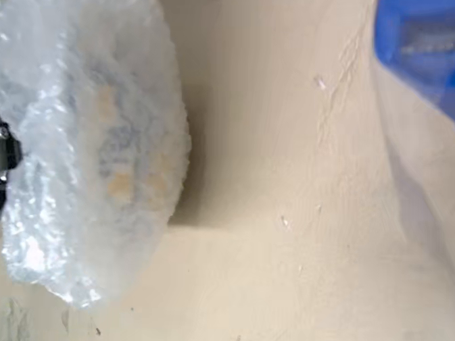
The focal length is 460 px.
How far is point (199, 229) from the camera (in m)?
0.23
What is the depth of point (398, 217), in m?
0.15
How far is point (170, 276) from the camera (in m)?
0.25
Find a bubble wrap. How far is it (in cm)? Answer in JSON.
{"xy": [74, 55], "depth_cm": 14.9}
